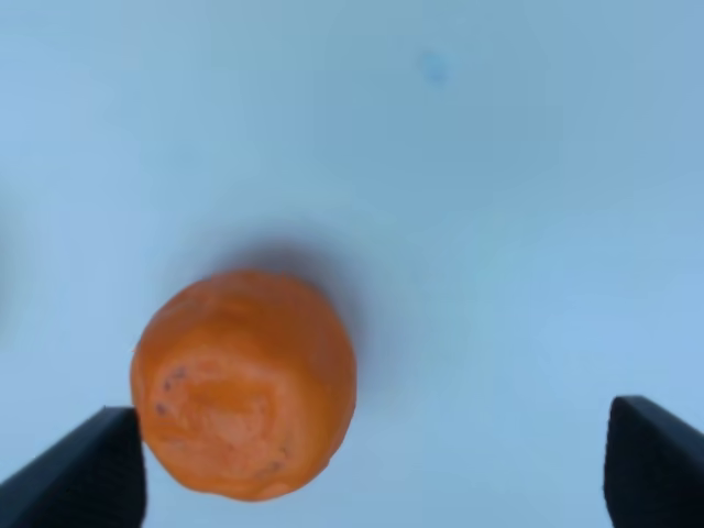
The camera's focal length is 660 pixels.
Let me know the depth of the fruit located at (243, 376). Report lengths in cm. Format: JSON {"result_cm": 17.9}
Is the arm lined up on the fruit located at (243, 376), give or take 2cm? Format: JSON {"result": false}
